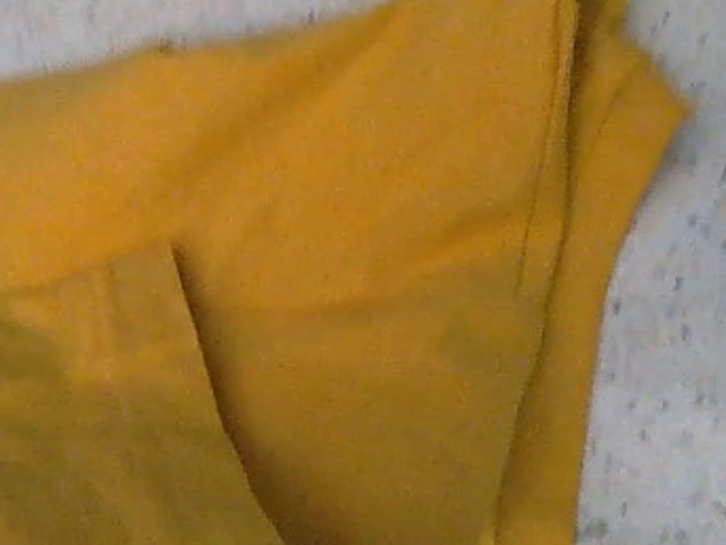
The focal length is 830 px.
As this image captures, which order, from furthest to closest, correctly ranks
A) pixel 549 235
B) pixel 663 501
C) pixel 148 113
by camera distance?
pixel 148 113, pixel 549 235, pixel 663 501

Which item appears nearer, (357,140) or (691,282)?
(691,282)

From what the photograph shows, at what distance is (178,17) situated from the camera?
10.50 inches

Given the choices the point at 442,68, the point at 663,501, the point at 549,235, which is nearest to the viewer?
the point at 663,501

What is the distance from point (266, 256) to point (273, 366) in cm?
3.1

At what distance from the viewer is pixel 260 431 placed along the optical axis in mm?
208

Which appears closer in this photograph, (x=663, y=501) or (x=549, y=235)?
(x=663, y=501)

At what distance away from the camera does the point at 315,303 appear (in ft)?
0.714

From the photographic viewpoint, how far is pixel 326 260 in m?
0.220

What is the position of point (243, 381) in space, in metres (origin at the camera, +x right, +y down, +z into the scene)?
(-0.032, 0.029, 0.215)

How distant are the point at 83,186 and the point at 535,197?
0.440ft

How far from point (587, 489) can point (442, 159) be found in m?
0.087

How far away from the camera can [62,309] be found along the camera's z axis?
23.7 cm

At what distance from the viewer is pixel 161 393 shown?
0.712 feet

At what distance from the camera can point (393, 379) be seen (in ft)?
0.665

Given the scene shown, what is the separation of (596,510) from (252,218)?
115 millimetres

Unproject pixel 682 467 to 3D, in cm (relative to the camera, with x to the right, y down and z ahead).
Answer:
(6.7, 4.2, 18.3)

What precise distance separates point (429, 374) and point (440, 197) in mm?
45

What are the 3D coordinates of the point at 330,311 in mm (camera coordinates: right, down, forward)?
(-9, 10, 216)

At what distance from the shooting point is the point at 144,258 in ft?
0.774

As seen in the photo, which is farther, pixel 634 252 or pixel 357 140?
pixel 357 140

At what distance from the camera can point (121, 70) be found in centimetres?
25.9

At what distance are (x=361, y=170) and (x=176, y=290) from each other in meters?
0.061
